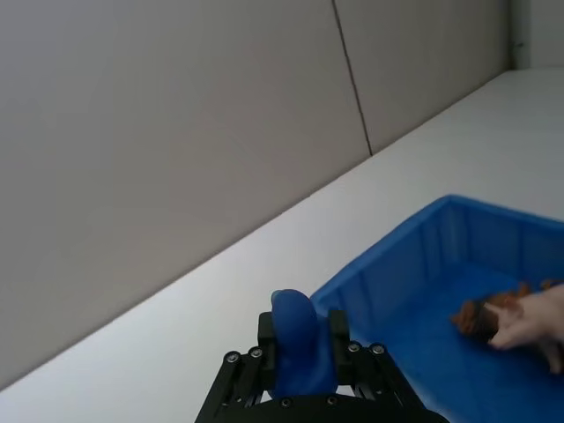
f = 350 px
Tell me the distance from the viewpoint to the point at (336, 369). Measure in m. 0.154 m
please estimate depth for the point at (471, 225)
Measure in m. 0.313 m
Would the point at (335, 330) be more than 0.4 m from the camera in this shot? No
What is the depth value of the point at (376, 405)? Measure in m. 0.116 m
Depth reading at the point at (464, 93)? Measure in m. 0.728 m
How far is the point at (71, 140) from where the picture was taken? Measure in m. 0.392 m
